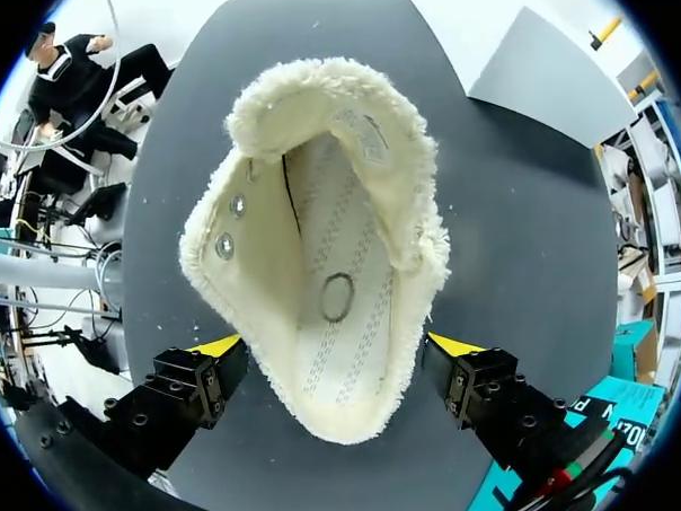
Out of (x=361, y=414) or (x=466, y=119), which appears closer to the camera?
(x=361, y=414)

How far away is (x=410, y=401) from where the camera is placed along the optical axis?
159mm

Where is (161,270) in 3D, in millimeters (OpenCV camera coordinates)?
(-158, 13, 167)

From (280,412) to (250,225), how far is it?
149 mm

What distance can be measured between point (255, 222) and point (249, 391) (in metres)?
0.138

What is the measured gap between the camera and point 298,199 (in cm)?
16.5

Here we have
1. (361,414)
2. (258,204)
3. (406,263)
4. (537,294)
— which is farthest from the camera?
(537,294)

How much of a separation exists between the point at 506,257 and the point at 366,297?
0.132m

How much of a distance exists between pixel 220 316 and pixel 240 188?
0.388 feet

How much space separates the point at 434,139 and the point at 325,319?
0.177 metres

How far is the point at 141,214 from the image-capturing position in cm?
17.2

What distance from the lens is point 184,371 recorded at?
6.3 cm

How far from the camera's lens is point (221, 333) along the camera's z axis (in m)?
0.162

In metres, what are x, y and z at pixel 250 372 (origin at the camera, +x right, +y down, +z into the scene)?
(-0.069, 0.091, 0.159)

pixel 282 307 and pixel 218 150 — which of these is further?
pixel 218 150

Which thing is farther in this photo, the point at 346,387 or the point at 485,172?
the point at 485,172

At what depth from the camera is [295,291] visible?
0.499 ft

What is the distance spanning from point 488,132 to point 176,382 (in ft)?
0.982

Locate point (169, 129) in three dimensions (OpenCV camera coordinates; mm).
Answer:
(-187, -139, 183)

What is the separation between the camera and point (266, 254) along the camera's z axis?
11.8 centimetres

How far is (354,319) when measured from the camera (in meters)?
0.156

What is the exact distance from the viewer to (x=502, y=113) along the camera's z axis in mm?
191

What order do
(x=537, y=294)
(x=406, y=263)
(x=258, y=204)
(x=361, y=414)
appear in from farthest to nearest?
(x=537, y=294) → (x=361, y=414) → (x=258, y=204) → (x=406, y=263)
